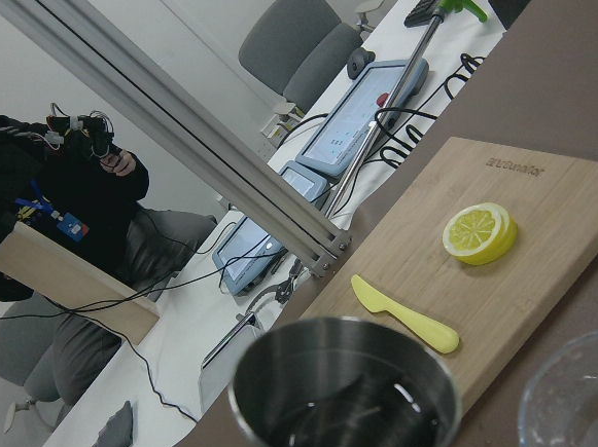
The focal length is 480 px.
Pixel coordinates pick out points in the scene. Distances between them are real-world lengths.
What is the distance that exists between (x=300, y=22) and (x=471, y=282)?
5.834ft

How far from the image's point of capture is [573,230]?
15.89 inches

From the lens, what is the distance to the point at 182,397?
0.891m

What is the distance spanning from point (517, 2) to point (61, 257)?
1048mm

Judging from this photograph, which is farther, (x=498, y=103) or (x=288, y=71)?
(x=288, y=71)

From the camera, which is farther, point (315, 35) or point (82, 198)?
point (315, 35)

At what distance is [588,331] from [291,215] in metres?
0.333

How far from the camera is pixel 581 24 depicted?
1.891ft

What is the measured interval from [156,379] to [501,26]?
97.9cm

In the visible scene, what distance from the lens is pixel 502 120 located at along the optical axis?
570mm

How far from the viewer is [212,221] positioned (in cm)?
137.8

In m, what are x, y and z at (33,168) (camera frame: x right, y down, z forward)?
(-0.566, -0.119, 1.009)

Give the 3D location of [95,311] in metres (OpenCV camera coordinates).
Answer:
(-0.485, 0.211, 1.125)

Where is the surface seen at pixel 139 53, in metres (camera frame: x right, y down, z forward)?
(-0.159, -0.169, 0.476)

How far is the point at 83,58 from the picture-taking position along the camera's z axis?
1.498 feet

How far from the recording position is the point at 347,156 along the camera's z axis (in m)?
0.939

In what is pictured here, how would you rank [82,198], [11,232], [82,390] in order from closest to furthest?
1. [11,232]
2. [82,390]
3. [82,198]

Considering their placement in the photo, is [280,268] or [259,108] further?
[259,108]

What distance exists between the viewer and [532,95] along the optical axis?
0.561 meters

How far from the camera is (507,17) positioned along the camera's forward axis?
85.3 centimetres

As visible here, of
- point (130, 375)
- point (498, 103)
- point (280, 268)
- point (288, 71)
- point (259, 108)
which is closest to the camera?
point (498, 103)

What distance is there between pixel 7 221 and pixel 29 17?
0.726 meters

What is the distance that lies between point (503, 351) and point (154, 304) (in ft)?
3.388
